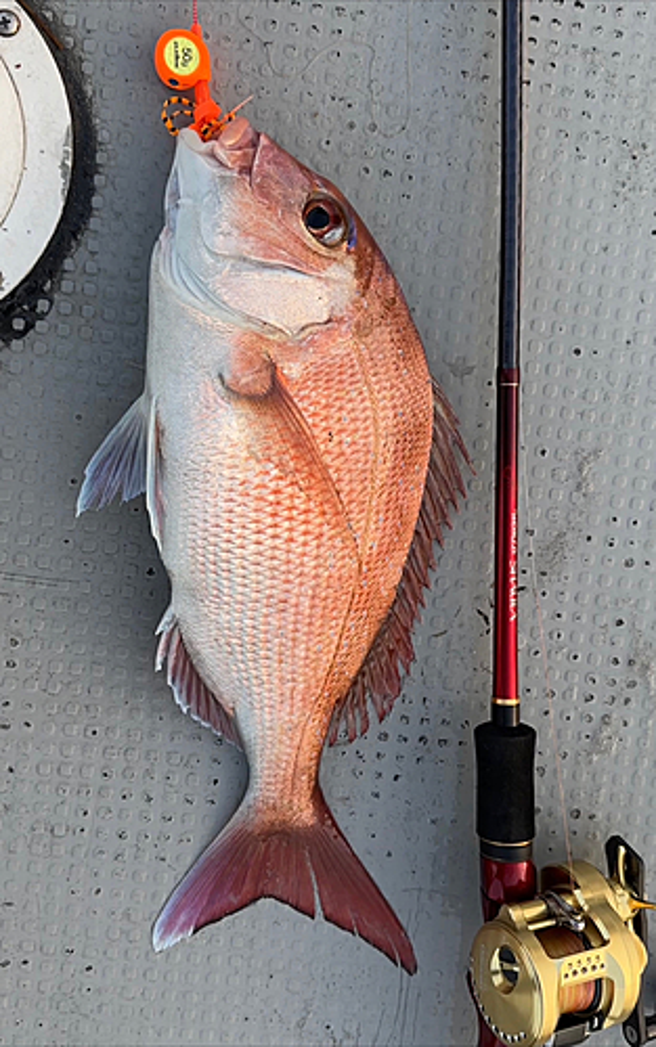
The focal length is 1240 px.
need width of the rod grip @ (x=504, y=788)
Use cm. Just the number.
2.7
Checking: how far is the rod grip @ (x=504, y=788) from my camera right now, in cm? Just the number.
59.1
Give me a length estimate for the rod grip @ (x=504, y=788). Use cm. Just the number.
6.3
